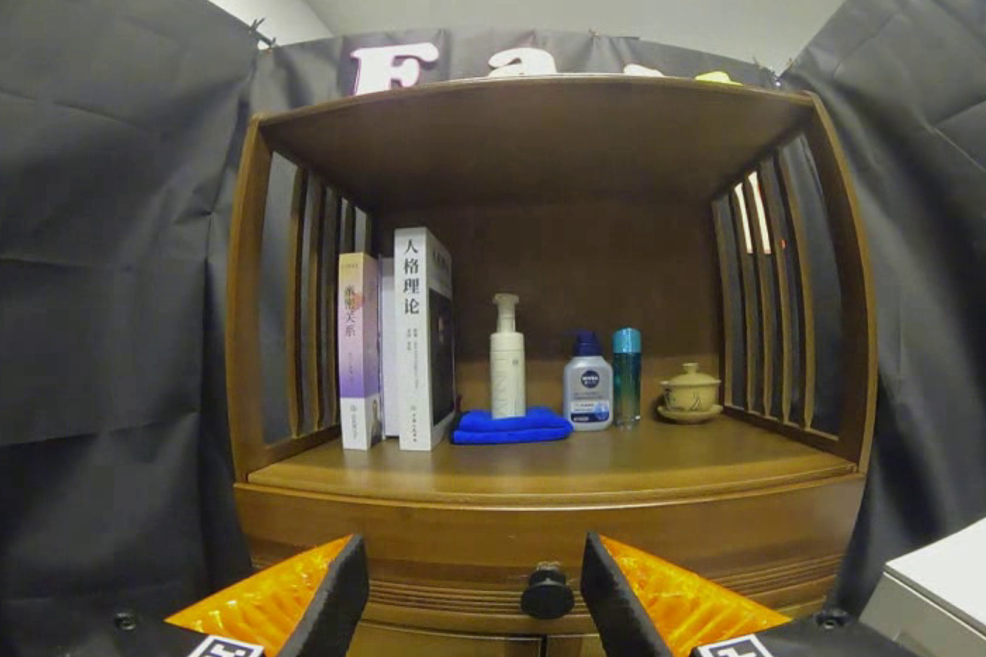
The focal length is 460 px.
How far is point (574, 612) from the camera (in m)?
0.29
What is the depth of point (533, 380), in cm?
66.1
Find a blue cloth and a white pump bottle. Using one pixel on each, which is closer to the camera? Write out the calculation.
Blue cloth: at (526, 428), depth ≈ 50.0 cm
White pump bottle: at (508, 343), depth ≈ 56.6 cm
Depths: 50.0 < 56.6
Closer to the camera: blue cloth
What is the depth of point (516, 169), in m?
0.53
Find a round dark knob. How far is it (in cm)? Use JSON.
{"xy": [546, 600], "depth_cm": 27.3}
